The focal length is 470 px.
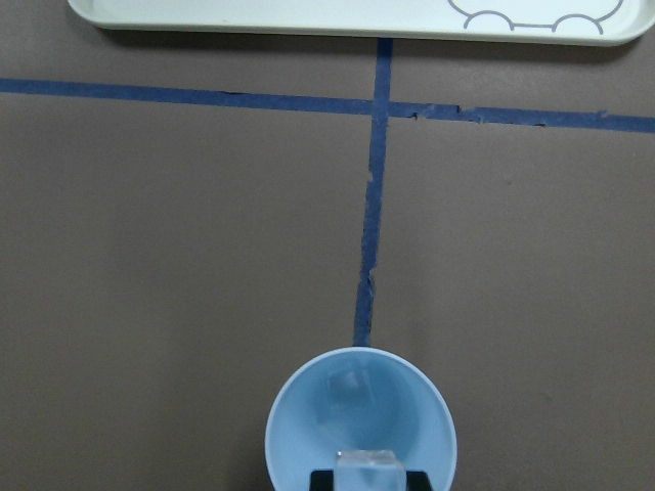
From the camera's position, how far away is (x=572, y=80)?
29.1 centimetres

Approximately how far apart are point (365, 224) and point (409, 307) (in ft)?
0.183

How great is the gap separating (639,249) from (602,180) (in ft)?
0.148

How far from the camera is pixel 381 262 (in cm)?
28.2

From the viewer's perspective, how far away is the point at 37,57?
0.314 meters

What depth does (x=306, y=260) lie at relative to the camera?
0.285 meters

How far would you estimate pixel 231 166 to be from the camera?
29.6 centimetres

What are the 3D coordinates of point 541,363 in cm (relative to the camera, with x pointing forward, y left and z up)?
(26.9, -12.1, -6.8)

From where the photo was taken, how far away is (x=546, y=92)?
11.44 inches

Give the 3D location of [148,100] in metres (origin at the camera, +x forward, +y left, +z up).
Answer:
(0.305, 0.116, 0.092)

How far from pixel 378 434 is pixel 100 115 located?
260 millimetres

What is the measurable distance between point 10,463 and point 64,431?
38 millimetres

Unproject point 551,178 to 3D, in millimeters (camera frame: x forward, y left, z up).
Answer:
(283, -133, 39)

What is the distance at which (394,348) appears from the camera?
0.903ft

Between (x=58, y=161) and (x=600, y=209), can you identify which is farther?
(x=58, y=161)

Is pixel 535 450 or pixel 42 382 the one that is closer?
pixel 535 450

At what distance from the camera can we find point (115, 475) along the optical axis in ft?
0.899

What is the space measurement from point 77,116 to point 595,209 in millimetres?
328

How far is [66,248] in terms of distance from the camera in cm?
29.5

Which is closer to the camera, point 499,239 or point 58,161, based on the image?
point 499,239

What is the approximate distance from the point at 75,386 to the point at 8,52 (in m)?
0.225
